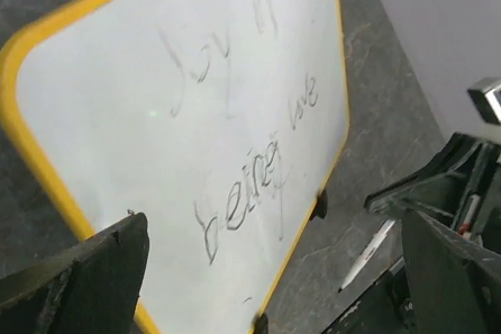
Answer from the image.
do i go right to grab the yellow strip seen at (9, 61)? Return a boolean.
false
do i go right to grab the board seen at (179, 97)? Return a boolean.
false
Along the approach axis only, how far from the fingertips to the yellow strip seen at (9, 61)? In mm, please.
36 millimeters
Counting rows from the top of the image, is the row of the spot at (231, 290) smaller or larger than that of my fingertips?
larger
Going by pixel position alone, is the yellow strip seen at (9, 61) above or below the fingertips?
above
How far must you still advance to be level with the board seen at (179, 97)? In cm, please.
8.5 centimeters
